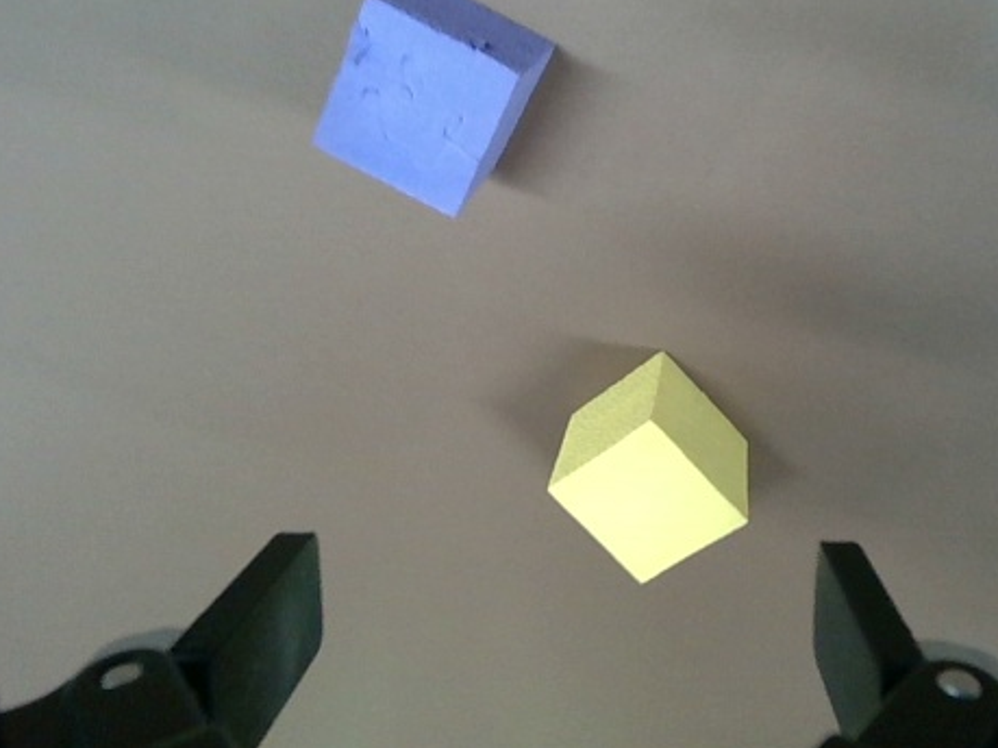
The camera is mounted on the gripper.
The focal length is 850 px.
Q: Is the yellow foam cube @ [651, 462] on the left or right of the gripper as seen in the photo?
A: Right
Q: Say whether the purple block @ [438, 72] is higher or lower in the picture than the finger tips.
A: Higher
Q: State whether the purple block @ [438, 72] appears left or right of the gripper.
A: Left
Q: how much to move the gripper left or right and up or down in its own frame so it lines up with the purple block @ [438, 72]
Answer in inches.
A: 2.1 inches left / 4.6 inches up
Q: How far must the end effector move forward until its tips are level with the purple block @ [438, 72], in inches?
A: 5.4 inches
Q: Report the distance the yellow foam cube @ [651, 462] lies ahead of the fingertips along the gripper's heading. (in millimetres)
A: 180 millimetres
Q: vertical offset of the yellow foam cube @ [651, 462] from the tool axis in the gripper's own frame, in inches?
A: 1.3 inches down
